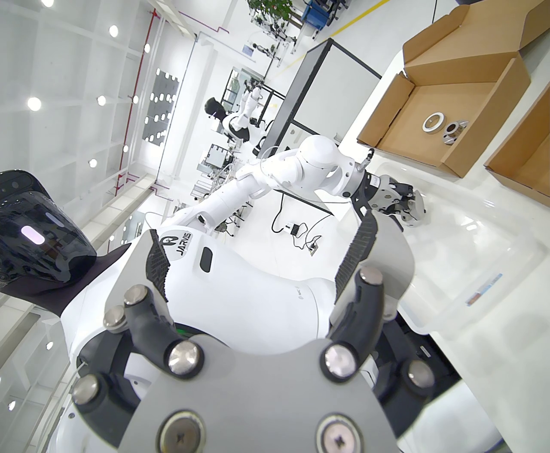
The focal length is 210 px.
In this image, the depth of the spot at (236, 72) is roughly 513.1 cm.
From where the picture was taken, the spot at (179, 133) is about 573.5 cm away.
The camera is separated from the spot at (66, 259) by 35.6 cm.
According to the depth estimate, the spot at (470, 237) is 32.6 cm from the camera.
